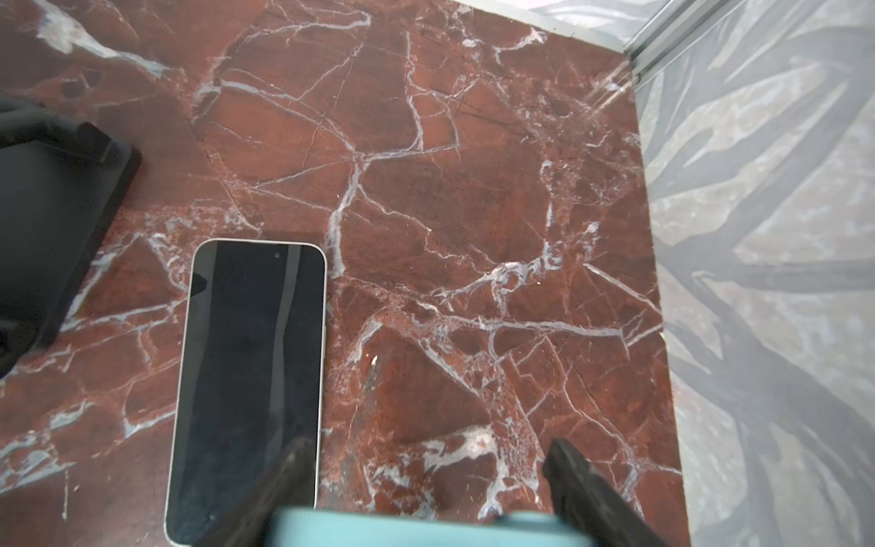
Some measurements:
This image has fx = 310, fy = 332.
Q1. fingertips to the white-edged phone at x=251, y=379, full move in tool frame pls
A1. Left by 9.5 cm, down by 3.8 cm and forward by 6.9 cm

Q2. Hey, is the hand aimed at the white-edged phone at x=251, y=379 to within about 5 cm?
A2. No

